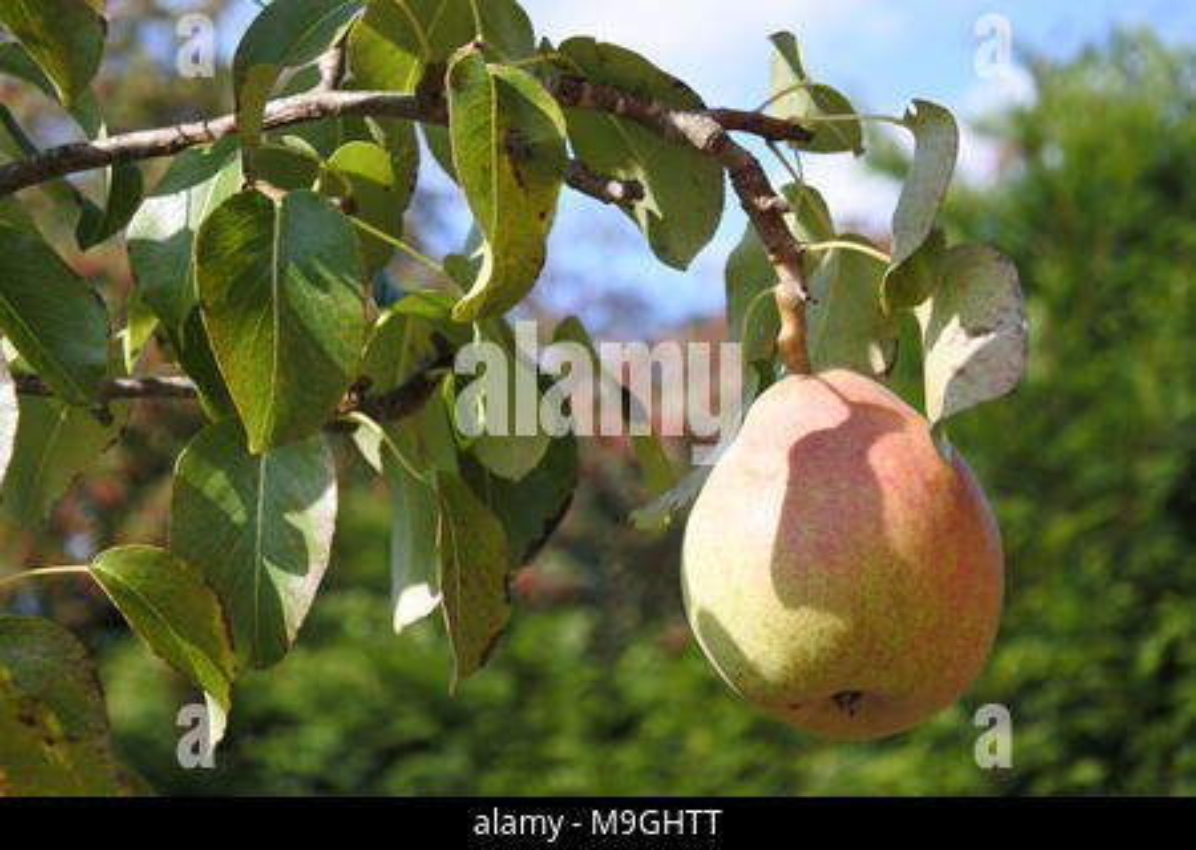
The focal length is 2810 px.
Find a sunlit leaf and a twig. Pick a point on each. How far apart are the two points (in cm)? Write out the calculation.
Sunlit leaf: at (506, 176), depth: about 65.0 cm
Twig: at (184, 389), depth: about 78.7 cm
Gap across the image: about 10.6 cm
Depth gap = 78.7 - 65.0 = 13.7 cm
Straight-line distance = sqrt(gap across the image^2 + depth gap^2) = sqrt(10.6^2 + 13.7^2) = 17.3 cm
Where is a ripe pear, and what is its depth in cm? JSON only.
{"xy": [843, 561], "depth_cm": 66.3}
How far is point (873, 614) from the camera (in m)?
0.66
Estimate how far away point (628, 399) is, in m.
0.79
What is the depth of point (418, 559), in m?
0.77
